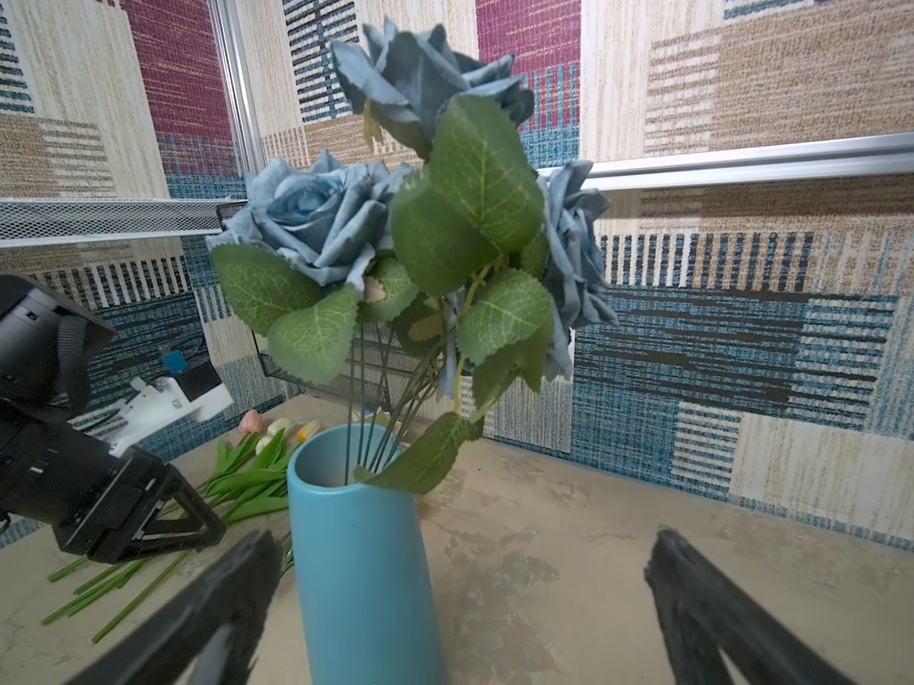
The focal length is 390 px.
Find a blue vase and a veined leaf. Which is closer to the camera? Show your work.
Blue vase: pixel (360, 560), depth ≈ 22.3 cm
Veined leaf: pixel (265, 289), depth ≈ 15.8 cm
Compare the depths: 15.8 < 22.3
Closer to the camera: veined leaf
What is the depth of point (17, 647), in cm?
36.9
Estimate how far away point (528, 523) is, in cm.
47.5
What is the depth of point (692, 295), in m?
0.48
